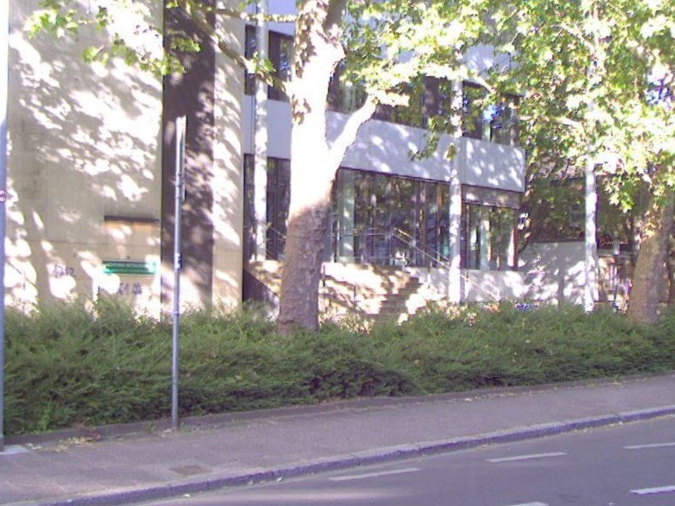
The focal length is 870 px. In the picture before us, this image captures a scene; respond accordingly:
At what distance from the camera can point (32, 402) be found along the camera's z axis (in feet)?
28.3

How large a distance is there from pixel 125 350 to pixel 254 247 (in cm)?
1149

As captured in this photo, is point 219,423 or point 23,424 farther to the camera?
point 219,423

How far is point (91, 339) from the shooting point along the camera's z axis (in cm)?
988

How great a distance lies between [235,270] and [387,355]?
27.9ft

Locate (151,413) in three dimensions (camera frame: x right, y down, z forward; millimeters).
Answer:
(-2008, 1665, 9224)

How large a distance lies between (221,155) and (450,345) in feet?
27.6

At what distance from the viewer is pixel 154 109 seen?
18.4m

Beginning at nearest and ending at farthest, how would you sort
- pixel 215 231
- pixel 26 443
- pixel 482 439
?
pixel 26 443 < pixel 482 439 < pixel 215 231

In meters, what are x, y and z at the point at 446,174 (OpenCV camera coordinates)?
(3.92, -2.76, 32.09)

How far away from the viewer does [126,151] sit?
17.9 meters

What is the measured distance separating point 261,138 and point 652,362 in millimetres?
10398

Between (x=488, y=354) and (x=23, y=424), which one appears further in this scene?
(x=488, y=354)

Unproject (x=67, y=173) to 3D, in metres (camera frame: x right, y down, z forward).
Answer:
(-5.34, -1.51, 17.01)

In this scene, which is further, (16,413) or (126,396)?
(126,396)

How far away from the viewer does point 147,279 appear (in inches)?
715

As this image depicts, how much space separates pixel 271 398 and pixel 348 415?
0.94 metres

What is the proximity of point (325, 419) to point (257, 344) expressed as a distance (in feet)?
4.86

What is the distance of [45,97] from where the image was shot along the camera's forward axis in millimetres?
16770

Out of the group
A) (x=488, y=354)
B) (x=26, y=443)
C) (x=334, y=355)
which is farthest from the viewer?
(x=488, y=354)

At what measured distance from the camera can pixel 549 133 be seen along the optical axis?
39.1 metres

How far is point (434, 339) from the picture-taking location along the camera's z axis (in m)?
13.2

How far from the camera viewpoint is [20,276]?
644 inches
